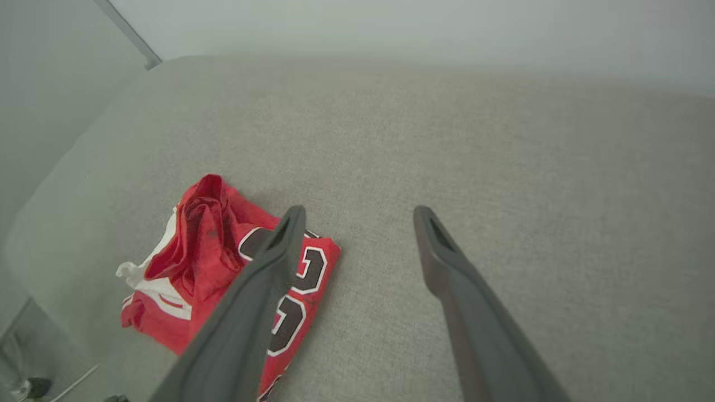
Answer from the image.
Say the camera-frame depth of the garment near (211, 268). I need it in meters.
Approximately 0.210 m.
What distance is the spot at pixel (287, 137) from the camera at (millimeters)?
Looks like 356 mm.
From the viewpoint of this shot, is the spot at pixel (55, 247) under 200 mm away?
no
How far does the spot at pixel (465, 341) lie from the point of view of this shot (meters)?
It's about 0.063 m away.
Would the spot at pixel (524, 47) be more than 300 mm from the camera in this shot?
yes
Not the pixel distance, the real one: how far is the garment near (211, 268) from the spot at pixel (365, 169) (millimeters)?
Somewhere around 175 mm.
